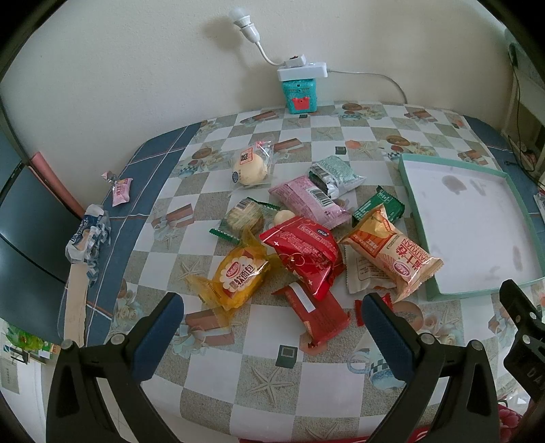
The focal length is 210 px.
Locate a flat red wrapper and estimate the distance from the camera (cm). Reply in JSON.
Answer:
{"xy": [317, 314], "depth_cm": 19.4}

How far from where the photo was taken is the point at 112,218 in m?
0.411

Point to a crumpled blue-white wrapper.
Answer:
[89, 239]

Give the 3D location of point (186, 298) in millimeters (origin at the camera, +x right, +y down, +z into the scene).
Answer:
(-117, 87, 260)

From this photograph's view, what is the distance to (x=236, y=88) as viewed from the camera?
1.564 feet

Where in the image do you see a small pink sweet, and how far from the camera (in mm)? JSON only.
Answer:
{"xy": [119, 189], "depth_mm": 414}

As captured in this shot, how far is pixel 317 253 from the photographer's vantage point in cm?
20.2

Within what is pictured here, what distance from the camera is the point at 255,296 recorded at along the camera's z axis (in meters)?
0.243

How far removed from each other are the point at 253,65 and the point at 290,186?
1.329ft

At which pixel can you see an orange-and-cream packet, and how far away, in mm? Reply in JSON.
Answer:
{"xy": [392, 252], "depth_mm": 174}

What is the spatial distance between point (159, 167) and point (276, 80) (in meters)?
0.386

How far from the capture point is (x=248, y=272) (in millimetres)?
218

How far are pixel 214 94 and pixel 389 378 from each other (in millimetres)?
714

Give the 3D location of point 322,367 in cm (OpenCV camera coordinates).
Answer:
(5.3, 13.8, 18.1)

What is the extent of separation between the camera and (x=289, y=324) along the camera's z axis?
21.6 centimetres

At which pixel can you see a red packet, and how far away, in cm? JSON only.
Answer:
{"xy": [303, 252], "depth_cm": 20.1}

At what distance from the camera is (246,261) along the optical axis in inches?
8.77

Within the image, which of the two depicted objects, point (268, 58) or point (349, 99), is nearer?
point (268, 58)

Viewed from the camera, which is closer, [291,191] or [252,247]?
[252,247]

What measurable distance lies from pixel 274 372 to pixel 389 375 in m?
0.125

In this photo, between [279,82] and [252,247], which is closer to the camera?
[252,247]

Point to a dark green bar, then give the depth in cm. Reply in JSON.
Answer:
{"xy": [389, 201], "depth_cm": 24.4}

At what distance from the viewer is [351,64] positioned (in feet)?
1.226
